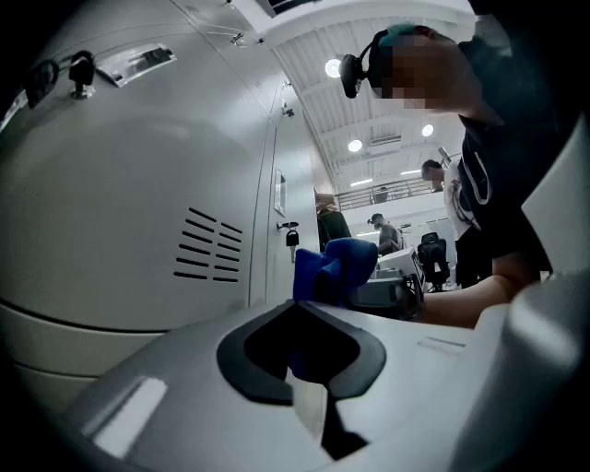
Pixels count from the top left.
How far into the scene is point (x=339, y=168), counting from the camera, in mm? 4846
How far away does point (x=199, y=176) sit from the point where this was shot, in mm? 116
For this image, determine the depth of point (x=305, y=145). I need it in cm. 61.4
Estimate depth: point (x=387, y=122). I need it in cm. 300.1
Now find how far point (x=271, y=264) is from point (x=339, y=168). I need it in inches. 219.3
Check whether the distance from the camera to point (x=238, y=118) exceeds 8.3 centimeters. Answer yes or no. yes
